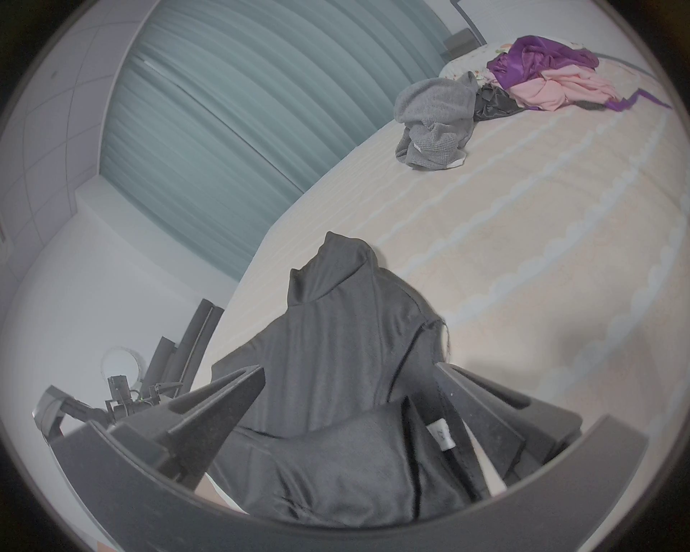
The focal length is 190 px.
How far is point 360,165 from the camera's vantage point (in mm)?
613

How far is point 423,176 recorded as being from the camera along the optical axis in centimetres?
27.5

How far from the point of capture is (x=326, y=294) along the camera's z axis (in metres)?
0.268

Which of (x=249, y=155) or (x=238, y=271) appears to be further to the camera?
(x=238, y=271)

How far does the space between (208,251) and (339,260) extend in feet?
8.362

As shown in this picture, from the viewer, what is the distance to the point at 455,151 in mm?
219

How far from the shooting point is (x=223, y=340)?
57.9 centimetres

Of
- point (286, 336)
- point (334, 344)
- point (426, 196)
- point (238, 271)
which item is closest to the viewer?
point (334, 344)

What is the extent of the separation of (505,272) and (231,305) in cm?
96.2

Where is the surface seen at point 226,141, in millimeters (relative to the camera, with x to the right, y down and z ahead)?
(-1004, -1141, 1195)

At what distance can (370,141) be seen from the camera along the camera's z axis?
83.6 cm

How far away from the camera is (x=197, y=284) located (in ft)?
6.516

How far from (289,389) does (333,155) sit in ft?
5.081

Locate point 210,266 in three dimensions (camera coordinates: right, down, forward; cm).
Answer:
(-185.4, -13.5, 223.8)

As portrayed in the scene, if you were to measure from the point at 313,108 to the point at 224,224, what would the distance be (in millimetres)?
1484

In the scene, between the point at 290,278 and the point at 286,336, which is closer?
the point at 286,336

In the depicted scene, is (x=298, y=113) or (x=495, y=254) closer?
(x=495, y=254)

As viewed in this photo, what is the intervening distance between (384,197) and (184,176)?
216.4cm

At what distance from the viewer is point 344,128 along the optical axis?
1.162 m

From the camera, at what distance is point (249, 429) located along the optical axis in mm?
213

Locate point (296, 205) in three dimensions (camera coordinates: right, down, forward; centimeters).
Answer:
(-30.2, -44.8, 111.1)

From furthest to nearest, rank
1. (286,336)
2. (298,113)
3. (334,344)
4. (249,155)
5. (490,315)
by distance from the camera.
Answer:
(249,155) → (298,113) → (286,336) → (334,344) → (490,315)

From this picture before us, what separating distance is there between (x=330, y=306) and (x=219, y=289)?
8.508 ft
